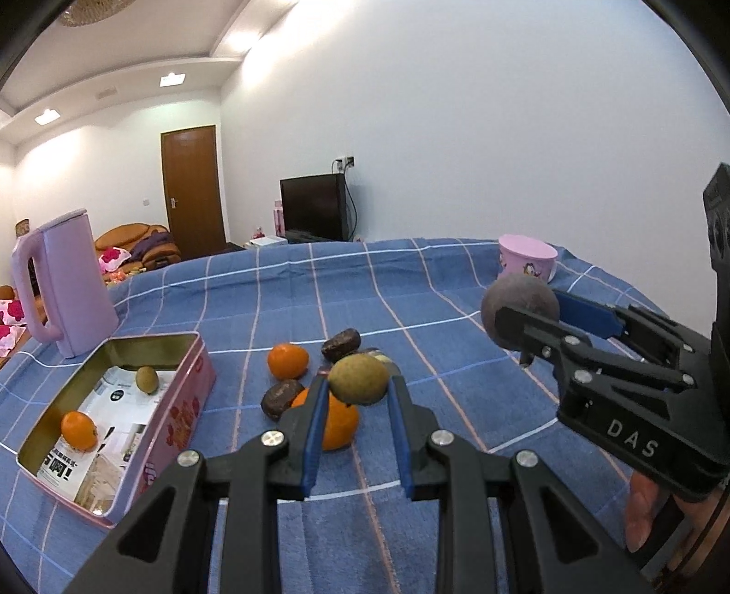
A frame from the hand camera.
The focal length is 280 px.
From where the picture was taken, pixel [193, 176] is about 3.370 m away.
The camera sees the open pink tin box located at [181, 412] at a depth of 0.168 m.
The image puts the small round green-brown fruit located at [359, 379] at a depth of 0.114 m.
Depth comparison of pixel [244, 451] and the blue checked tablecloth located at [411, 293]: the farther is the blue checked tablecloth located at [411, 293].
Measured in 3D, the distance from the open pink tin box located at [181, 412] to the small round green-brown fruit located at [359, 379] is 0.157 m.
Pixel [565, 182] sits 0.784 m from the camera.
From the lens, pixel [577, 398] is about 0.068 m away.
Straight-line distance, pixel [423, 93] to the blue checked tablecloth located at [411, 293]: 1.218 m.
